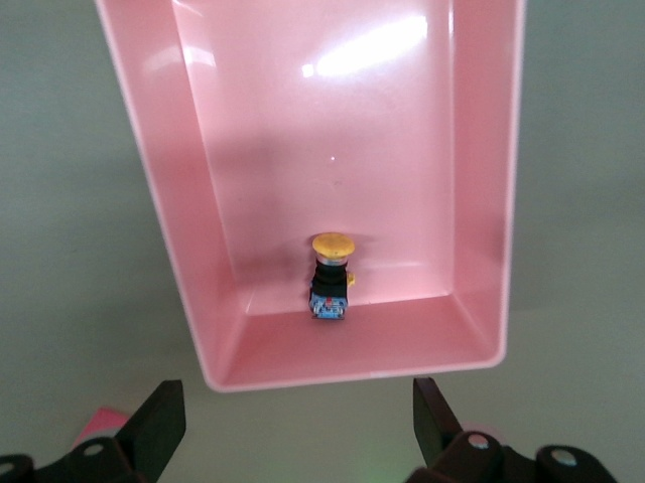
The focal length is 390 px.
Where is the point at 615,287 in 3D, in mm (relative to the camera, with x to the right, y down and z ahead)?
(296, 45, 394)

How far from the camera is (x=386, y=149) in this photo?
0.342 meters

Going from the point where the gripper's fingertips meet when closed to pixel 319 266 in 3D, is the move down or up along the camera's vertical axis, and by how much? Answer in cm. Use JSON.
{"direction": "up", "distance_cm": 3.8}

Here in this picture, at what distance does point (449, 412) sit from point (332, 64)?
0.916ft

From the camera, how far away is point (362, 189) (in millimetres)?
356

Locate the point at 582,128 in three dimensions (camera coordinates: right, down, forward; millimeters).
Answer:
(223, -100, 334)

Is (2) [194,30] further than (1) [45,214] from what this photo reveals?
No

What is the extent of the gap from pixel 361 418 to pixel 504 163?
1.119 ft

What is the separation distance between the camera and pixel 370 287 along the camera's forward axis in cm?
39.6

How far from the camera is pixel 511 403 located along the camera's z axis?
0.454m

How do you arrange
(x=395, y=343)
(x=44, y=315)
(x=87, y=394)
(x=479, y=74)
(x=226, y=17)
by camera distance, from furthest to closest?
(x=87, y=394)
(x=44, y=315)
(x=395, y=343)
(x=226, y=17)
(x=479, y=74)

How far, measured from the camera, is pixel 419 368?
0.317m

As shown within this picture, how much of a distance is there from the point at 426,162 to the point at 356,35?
0.120 m

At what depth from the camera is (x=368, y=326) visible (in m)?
0.371

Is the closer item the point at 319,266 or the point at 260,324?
the point at 319,266

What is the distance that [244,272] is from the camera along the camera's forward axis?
1.285 feet

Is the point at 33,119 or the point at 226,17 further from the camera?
the point at 33,119

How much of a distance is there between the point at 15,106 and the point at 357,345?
14.23 inches

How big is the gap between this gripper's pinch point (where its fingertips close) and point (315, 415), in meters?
0.332

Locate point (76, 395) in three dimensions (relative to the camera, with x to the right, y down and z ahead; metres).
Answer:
(-0.292, 0.180, 0.453)

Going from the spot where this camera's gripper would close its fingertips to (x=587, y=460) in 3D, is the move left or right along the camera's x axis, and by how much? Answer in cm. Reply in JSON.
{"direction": "right", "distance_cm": 7.4}

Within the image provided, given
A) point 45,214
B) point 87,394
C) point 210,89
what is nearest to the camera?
point 210,89

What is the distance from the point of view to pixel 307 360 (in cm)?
34.1

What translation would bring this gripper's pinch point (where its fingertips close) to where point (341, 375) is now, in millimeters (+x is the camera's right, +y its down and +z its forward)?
(24, 50, 156)

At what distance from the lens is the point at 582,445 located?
47.8 centimetres

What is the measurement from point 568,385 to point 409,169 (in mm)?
322

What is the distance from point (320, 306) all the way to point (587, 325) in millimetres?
287
